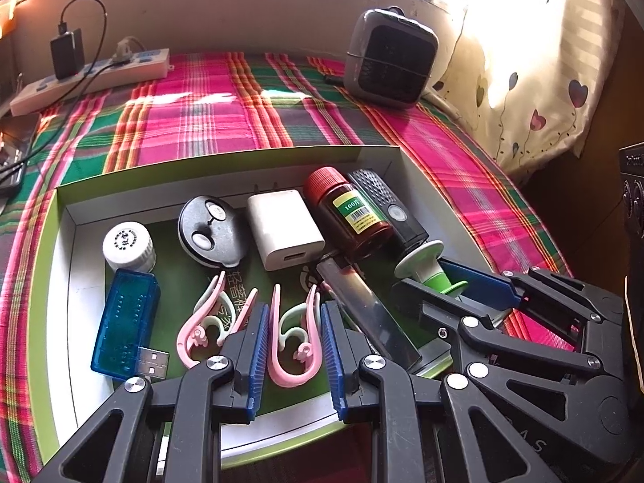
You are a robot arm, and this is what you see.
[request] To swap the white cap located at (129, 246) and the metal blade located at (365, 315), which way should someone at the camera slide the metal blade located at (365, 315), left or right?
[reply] Left
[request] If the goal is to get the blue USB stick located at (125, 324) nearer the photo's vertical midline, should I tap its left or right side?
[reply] Left
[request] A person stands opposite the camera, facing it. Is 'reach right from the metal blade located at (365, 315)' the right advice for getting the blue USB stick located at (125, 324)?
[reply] Yes
